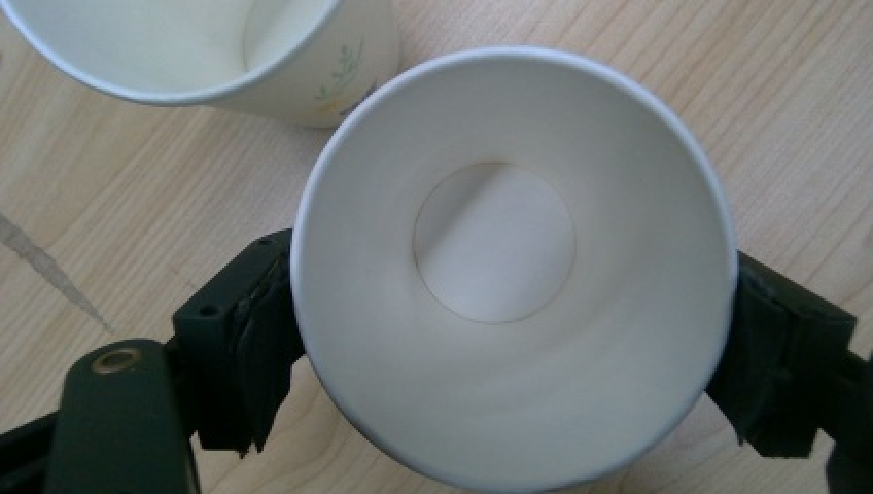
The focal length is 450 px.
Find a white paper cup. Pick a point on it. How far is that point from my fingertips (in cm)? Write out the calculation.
Where the fingertips would meet: at (476, 255), depth ≈ 11.2 cm
White paper cup: at (511, 270), depth ≈ 13.9 cm
Forward = object depth − fingertip depth = 13.9 − 11.2 = 2.7 cm
Right of the fingertips ≈ 1.3 cm
Down from the fingertips ≈ 0.5 cm
Distance = √(forward² + right² + down²) = √(2.7² + 1.3² + 0.5²) = 3.0 cm
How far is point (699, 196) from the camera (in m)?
0.075
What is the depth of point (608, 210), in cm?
10.3
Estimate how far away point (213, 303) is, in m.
0.069
